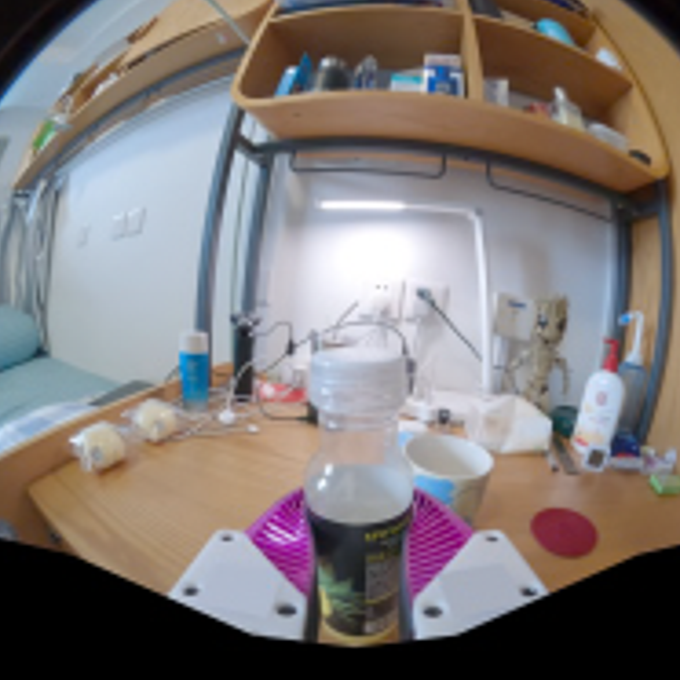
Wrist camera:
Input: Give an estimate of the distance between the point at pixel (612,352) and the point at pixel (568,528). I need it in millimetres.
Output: 299mm
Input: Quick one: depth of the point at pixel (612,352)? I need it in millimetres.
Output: 365mm
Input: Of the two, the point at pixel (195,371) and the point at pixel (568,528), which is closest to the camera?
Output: the point at pixel (568,528)
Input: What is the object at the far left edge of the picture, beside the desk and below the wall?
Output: It is a bed with blue-green bedding.
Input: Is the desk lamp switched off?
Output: No, the desk lamp is lit.
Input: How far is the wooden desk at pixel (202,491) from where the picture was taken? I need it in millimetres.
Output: 285mm
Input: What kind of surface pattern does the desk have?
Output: Wood grain
